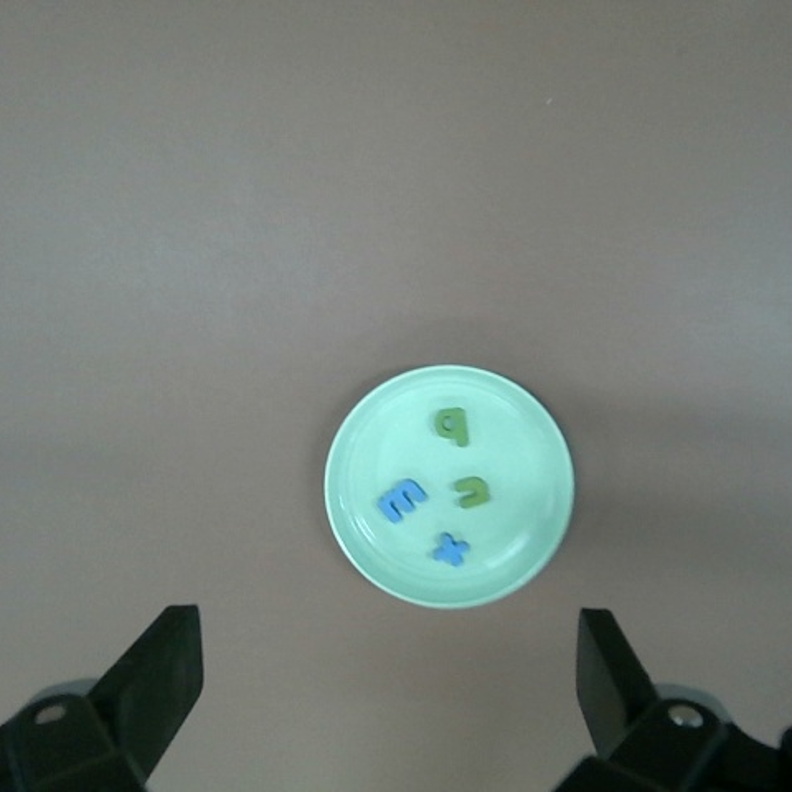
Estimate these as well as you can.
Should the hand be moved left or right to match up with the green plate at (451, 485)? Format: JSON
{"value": "right"}
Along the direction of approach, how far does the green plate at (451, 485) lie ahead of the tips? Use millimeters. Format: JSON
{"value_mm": 371}
